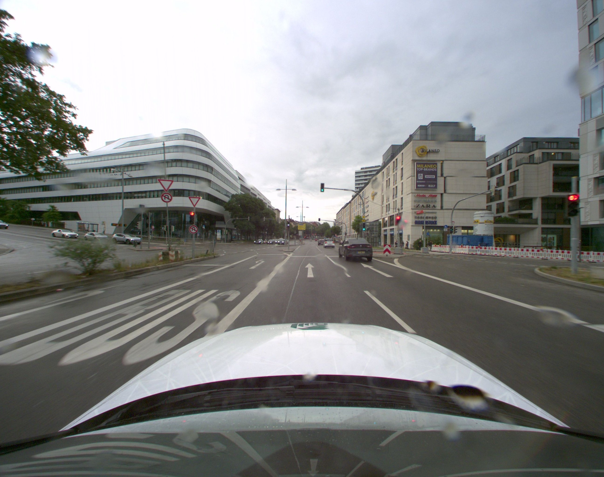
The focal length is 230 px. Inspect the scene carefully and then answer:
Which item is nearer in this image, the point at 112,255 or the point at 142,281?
the point at 142,281

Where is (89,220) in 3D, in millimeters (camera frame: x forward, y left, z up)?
(64998, 62258, 4728)

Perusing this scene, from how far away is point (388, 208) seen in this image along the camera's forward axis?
58.5m

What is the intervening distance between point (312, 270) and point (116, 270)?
842 cm

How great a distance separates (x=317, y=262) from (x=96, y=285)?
10603 mm

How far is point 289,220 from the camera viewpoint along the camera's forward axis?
2811cm

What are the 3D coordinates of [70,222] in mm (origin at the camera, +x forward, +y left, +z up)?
(68696, 71623, 4306)

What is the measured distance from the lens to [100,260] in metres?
8.49

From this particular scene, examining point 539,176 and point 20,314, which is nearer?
point 20,314

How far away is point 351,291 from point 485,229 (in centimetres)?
3648

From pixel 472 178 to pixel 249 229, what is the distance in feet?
190

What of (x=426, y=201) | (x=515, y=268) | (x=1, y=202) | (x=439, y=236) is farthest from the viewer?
(x=1, y=202)

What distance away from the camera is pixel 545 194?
43303 mm

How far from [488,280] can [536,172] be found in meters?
55.0

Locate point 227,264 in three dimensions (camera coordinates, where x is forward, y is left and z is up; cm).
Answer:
(1347, 468, -162)

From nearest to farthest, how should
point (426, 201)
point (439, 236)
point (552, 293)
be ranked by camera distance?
point (552, 293) → point (439, 236) → point (426, 201)

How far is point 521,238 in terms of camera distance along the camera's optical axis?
46.5 metres

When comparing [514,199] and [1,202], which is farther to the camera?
[1,202]

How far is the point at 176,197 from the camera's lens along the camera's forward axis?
5532cm

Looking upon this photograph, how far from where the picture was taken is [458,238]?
3105 cm

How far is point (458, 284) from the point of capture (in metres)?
7.48

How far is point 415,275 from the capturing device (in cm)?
916

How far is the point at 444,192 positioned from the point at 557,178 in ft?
66.5
